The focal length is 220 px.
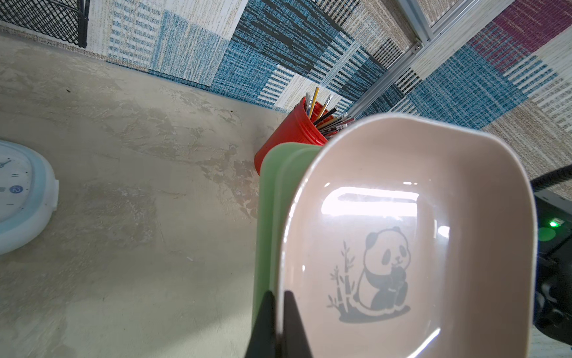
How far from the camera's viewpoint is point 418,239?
0.476 ft

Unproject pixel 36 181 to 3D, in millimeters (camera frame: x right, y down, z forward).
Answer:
(-230, 2, 197)

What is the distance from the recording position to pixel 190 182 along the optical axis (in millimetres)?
337

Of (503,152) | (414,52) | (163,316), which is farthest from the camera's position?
(414,52)

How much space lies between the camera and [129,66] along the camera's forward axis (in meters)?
0.404

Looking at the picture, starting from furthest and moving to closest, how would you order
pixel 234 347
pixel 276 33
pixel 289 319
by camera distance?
pixel 276 33, pixel 234 347, pixel 289 319

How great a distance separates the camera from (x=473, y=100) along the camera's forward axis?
0.636 metres

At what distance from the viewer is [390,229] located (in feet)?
0.452

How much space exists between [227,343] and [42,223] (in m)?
0.216

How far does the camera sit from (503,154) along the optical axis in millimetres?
115

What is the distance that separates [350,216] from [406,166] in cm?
4.3

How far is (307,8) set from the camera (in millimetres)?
479

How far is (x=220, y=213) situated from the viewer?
34.0cm

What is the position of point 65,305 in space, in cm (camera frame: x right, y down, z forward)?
(-19.5, 10.6, 19.1)

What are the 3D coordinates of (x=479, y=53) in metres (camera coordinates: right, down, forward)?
(0.540, -0.329, 0.628)

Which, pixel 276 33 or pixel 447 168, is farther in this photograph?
pixel 276 33

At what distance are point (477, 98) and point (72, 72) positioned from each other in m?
0.908

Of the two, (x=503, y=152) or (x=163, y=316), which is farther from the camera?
(x=163, y=316)

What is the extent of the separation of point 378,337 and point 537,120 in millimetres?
728

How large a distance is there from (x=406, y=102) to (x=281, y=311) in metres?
0.852

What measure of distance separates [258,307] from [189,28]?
18.59 inches

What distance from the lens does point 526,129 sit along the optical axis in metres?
0.565

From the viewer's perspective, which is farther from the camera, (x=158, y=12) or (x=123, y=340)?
(x=158, y=12)
